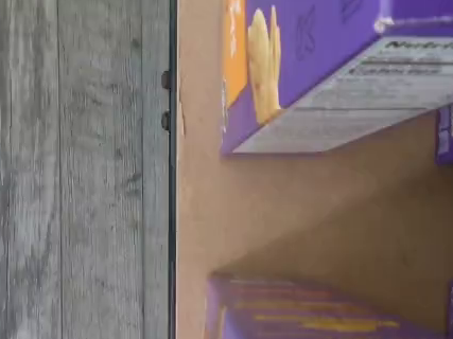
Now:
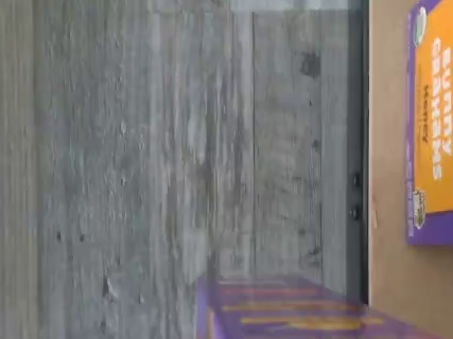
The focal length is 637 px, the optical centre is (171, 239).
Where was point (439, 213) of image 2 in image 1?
[235, 101]
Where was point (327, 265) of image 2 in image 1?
[148, 194]
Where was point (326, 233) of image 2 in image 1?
[147, 156]
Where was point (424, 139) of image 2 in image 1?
[226, 8]
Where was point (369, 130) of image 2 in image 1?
[177, 11]
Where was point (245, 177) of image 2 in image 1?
[47, 83]
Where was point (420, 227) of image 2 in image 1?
[226, 129]
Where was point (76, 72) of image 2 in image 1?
out of view
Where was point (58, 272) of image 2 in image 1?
out of view
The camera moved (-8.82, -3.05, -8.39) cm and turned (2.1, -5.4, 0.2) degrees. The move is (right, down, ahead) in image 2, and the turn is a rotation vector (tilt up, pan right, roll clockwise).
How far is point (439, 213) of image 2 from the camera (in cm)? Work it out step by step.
In image 1: (235, 101)
Lens distortion: small
Without the rotation = (235, 101) rotated by (-2.1, 5.4, -0.2) degrees = (295, 123)
Disparity in x = 295 − 439 = -144 px
Pixels from centre = 295 − 171 = 124 px
Depth = (focal length × move right − pixels from centre × move ahead) / disparity = (637 × (-8.82) − 124 × (-8.39)) / (-144) = (-5618.34 − (-1040.36)) / (-144) = -4577.98 / (-144) = 31.8 cm
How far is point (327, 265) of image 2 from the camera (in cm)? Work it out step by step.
In image 1: (148, 194)
Lens distortion: small
Without the rotation = (148, 194) rotated by (-2.1, 5.4, -0.2) degrees = (208, 217)
Disparity in x = 208 − 327 = -119 px
Pixels from centre = 208 − 171 = 37 px
Depth = (focal length × move right − pixels from centre × move ahead) / disparity = (637 × (-8.82) − 37 × (-8.39)) / (-119) = (-5618.34 − (-310.43)) / (-119) = -5307.91 / (-119) = 44.6 cm
